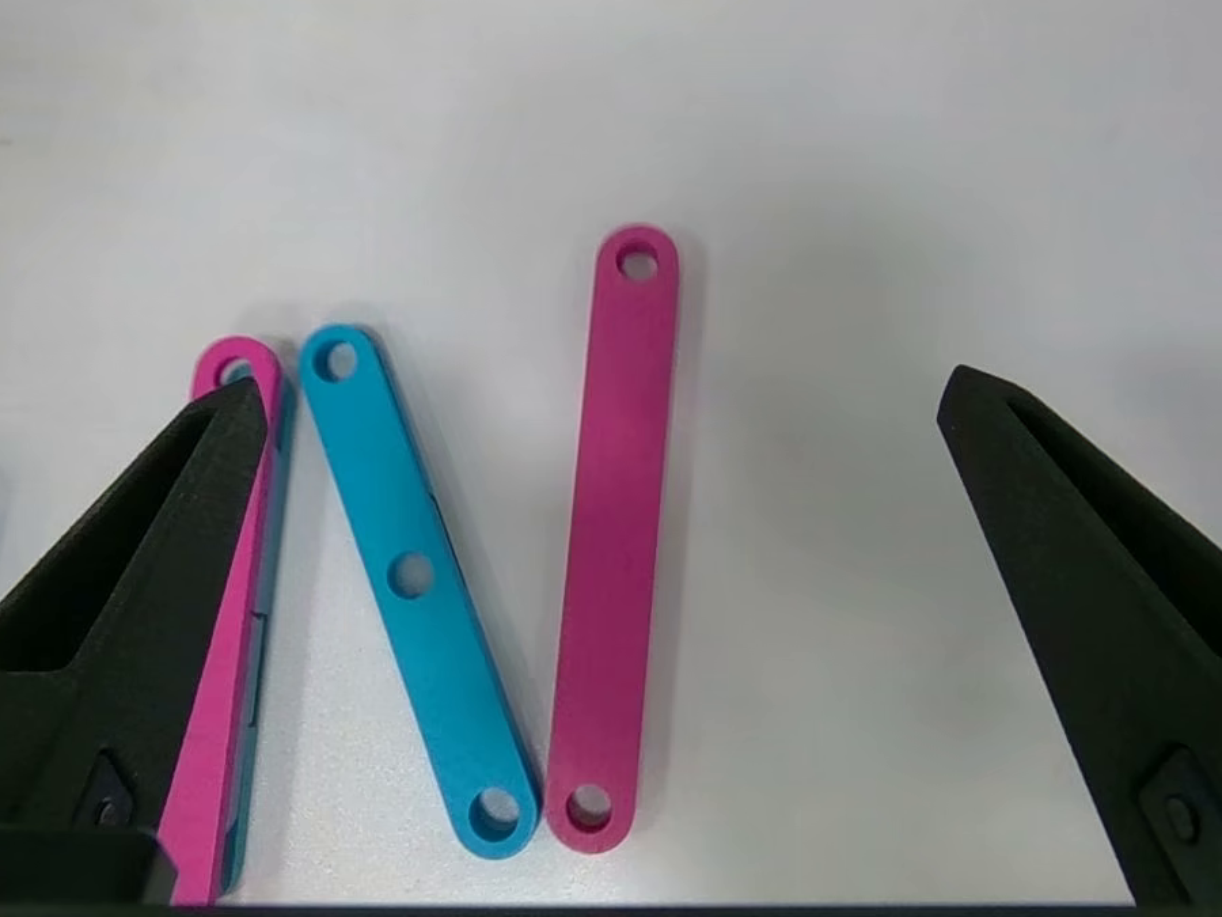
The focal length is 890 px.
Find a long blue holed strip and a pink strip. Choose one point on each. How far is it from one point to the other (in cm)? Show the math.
Long blue holed strip: pixel (447, 667), depth ≈ 18.0 cm
Pink strip: pixel (633, 314), depth ≈ 18.8 cm
Offset across the image ≈ 8.3 cm
Depth offset = 18.8 − 18.0 = 0.8 cm
Distance = √(offset across the image² + depth offset²) = √(8.3² + 0.8²) = 8.3 cm
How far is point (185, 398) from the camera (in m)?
0.208
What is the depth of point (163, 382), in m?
0.210
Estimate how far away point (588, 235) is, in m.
0.200
